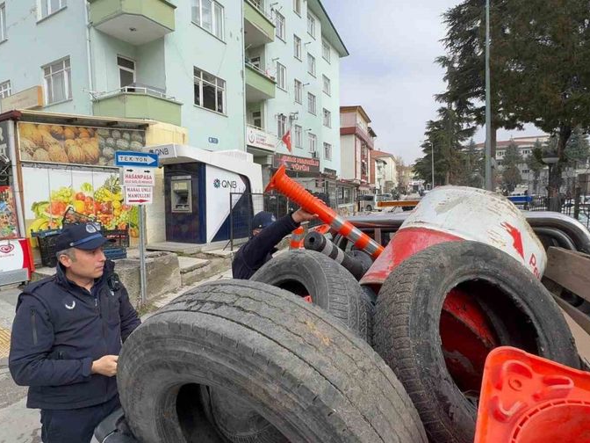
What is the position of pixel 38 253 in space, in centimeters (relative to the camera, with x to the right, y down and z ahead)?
(-597, 74, 852)

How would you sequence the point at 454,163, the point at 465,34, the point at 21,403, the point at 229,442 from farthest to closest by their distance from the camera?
the point at 454,163, the point at 465,34, the point at 21,403, the point at 229,442

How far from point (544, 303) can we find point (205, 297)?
1366mm

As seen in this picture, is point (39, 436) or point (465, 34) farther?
point (465, 34)

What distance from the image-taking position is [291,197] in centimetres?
280

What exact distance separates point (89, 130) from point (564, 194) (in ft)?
69.6

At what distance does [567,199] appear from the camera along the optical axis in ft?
53.0

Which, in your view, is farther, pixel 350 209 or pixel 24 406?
pixel 350 209

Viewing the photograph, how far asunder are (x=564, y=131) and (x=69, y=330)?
1820 cm

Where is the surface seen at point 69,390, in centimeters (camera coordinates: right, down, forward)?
(-118, 89, 193)

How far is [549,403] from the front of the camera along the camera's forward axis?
0.87 m

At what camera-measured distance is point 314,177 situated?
24.9m

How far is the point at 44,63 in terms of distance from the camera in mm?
14086

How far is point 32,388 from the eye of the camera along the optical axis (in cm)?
197

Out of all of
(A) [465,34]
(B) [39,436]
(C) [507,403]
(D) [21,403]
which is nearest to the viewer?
(C) [507,403]

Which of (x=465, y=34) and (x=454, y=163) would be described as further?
(x=454, y=163)

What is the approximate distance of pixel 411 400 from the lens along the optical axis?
1.12 meters

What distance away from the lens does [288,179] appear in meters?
2.77

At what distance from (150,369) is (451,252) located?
120cm

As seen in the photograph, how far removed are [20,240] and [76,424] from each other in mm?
7340

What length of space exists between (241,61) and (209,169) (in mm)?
9384

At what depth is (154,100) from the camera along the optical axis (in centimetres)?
1272

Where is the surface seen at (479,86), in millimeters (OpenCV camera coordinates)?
(11076, -8090, 22443)
